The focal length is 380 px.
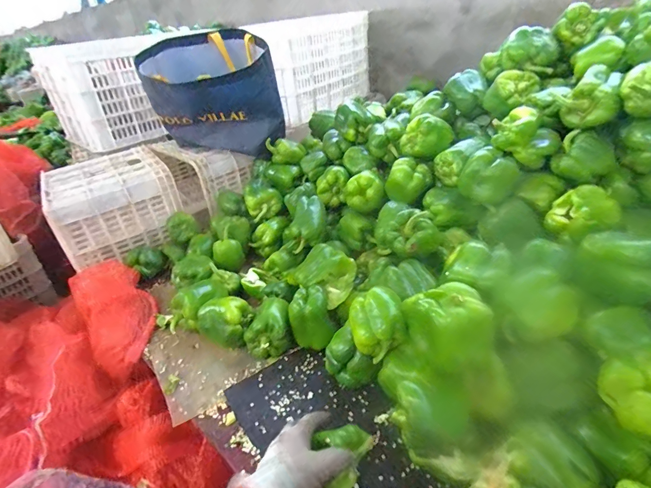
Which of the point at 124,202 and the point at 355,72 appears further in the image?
the point at 355,72

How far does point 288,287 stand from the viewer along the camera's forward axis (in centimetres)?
75.8

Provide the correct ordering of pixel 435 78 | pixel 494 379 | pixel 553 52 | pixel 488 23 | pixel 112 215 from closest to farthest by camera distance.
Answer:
pixel 494 379
pixel 553 52
pixel 112 215
pixel 488 23
pixel 435 78

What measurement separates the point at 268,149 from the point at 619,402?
924mm

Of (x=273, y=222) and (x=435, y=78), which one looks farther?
(x=435, y=78)

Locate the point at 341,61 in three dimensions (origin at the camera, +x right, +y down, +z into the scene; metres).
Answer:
(0.056, -0.629, 1.304)

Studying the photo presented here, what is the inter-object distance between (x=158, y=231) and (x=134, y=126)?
1.435 ft

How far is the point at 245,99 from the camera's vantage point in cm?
99.1

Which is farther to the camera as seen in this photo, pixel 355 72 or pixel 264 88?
pixel 355 72

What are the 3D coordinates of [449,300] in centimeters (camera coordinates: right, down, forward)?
(16.0, 7.3, 48.8)

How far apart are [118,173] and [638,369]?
1137mm

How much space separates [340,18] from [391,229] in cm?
93.6

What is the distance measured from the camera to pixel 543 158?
2.198 ft

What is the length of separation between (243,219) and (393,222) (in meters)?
0.440

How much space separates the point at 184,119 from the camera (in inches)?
39.72

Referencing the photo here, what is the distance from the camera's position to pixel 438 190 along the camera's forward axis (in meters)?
0.747

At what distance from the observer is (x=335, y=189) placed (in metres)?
0.919

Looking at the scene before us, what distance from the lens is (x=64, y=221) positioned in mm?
906

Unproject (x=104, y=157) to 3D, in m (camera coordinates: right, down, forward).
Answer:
(-0.678, -0.266, 1.161)

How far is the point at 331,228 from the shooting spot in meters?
0.891

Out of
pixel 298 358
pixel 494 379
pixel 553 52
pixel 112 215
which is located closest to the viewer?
pixel 494 379

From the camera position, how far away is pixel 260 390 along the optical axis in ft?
2.045

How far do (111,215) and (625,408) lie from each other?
1.056m
